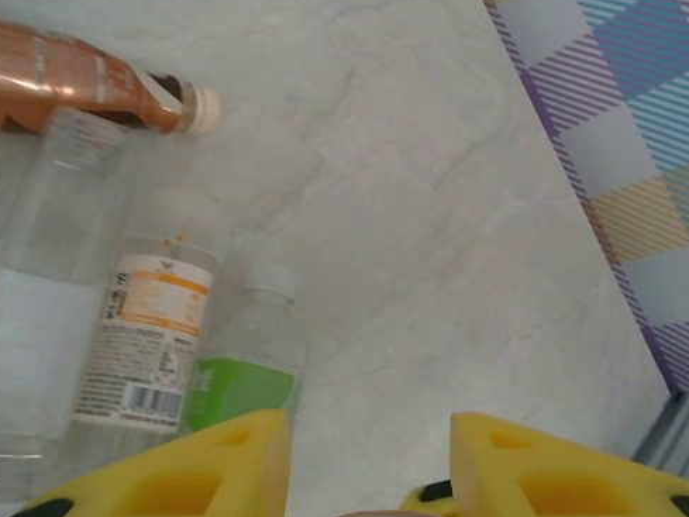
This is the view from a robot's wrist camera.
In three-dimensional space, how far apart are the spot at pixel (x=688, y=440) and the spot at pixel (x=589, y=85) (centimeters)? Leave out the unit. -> 42.2
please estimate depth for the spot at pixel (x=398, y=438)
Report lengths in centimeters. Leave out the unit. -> 41.2
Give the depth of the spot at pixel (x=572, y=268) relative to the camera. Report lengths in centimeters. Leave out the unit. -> 58.3
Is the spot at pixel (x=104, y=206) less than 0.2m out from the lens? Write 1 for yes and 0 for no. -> 0
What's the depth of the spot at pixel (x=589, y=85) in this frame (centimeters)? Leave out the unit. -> 60.7
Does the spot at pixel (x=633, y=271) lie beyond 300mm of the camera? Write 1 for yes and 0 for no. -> 1
